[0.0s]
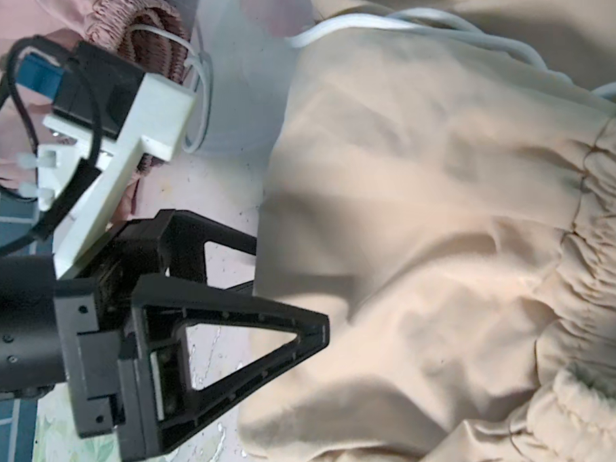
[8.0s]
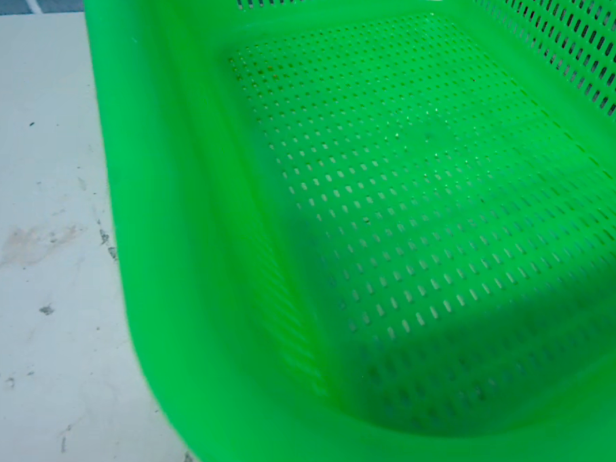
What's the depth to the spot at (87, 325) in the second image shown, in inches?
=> 8.5 in.
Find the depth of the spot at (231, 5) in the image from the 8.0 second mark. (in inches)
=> 11.9 in.
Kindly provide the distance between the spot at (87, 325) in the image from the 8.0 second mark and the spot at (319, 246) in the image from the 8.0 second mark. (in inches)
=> 3.7 in.
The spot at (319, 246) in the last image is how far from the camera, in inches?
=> 8.3 in.
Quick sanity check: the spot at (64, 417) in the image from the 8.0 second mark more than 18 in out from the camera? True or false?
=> False.
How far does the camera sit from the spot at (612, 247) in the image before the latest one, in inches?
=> 5.2 in.
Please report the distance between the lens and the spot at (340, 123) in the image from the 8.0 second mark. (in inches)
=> 10.3 in.
